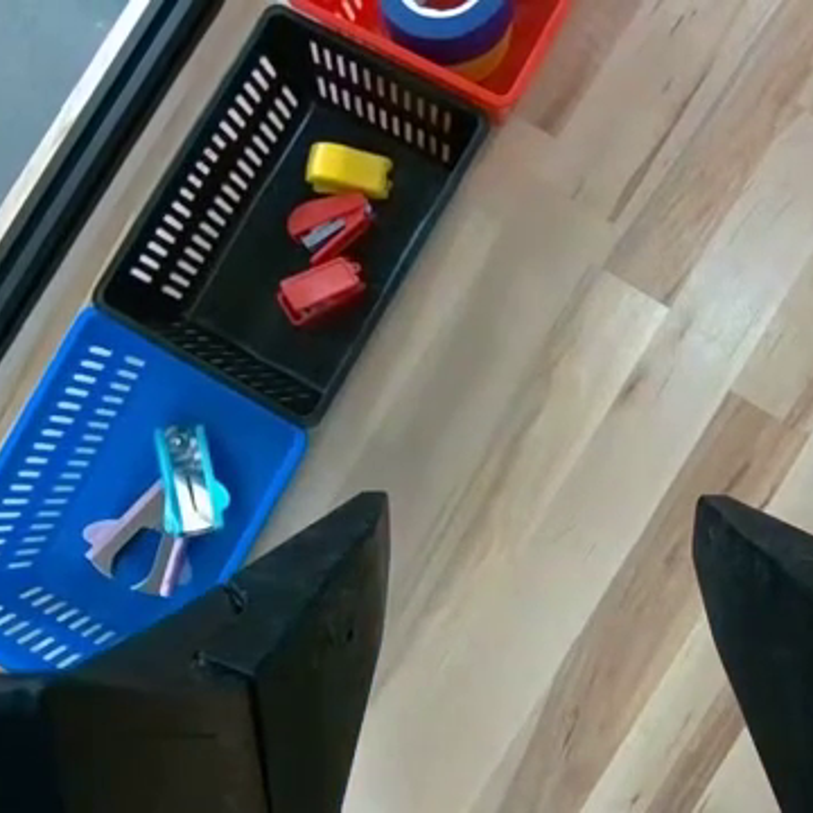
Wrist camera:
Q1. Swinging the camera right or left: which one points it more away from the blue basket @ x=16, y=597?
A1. right

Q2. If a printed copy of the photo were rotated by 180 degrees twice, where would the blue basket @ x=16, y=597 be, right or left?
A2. left

